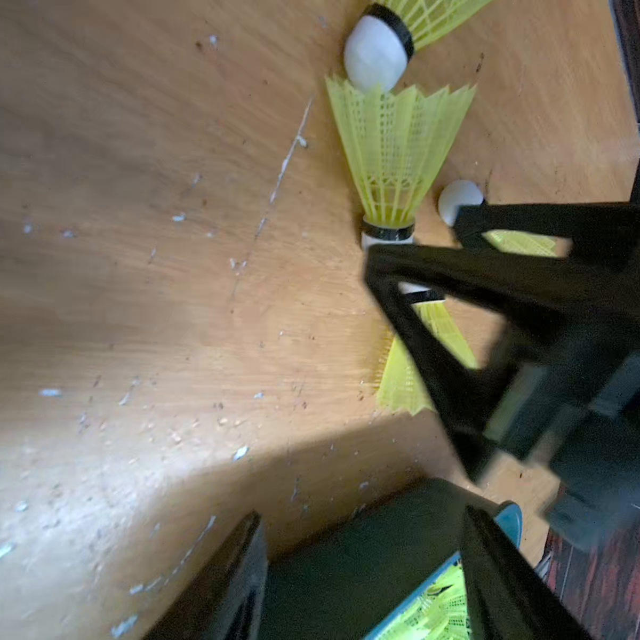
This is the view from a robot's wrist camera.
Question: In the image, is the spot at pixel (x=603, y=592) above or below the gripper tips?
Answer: below

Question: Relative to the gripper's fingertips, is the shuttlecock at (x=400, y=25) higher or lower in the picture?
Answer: higher

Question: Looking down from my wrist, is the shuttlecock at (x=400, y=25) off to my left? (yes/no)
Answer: no

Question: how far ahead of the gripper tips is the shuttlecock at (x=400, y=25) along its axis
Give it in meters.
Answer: 0.122

